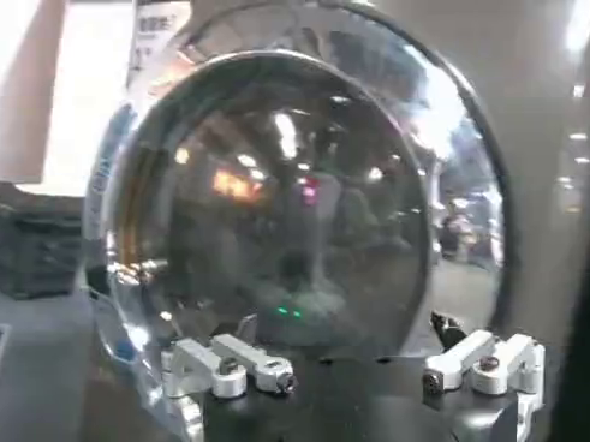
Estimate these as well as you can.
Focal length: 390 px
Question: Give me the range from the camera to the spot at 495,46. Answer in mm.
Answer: 362

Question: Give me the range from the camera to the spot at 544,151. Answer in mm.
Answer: 344

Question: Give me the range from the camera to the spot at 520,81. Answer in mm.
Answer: 352

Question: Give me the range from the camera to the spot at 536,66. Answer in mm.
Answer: 347

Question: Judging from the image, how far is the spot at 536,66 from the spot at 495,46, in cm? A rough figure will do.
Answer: 4

